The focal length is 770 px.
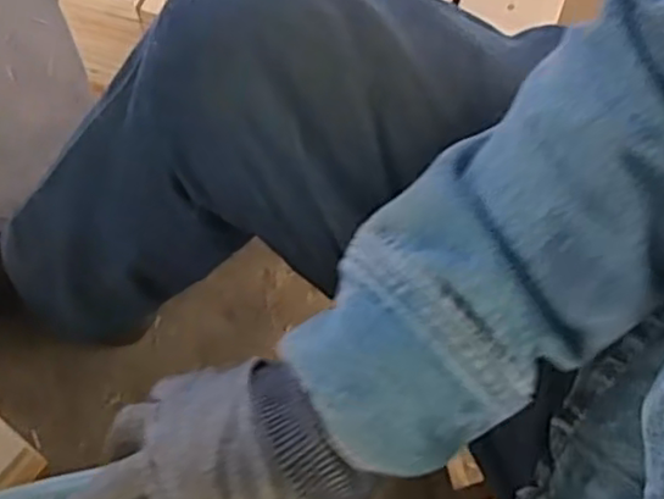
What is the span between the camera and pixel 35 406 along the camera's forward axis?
810 millimetres

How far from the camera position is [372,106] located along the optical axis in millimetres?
420

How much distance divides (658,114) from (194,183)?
30.0cm

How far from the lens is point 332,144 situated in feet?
1.379

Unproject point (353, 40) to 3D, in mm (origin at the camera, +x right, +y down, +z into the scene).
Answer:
(11, -114, 425)

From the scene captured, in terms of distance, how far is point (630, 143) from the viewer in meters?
0.309

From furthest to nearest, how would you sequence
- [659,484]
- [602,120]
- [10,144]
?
[10,144] → [602,120] → [659,484]

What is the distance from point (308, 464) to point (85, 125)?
0.372 m

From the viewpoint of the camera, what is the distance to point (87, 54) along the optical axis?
0.840 m

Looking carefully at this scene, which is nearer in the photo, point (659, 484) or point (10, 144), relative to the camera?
point (659, 484)

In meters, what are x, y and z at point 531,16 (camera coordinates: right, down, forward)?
(0.189, -0.224, 0.763)

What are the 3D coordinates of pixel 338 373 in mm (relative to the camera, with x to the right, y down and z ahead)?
(2, 54, 340)

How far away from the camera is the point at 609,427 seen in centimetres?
34.6

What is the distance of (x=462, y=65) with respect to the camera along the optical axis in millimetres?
430

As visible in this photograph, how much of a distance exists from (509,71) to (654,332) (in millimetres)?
156

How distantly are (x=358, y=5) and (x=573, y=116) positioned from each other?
0.163 m

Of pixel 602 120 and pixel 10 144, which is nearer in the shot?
pixel 602 120

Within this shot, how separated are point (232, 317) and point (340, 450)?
21.36 inches

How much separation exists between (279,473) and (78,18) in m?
0.623

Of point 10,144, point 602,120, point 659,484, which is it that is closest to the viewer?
point 659,484

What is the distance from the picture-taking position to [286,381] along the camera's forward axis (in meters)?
0.359

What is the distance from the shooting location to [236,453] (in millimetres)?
336
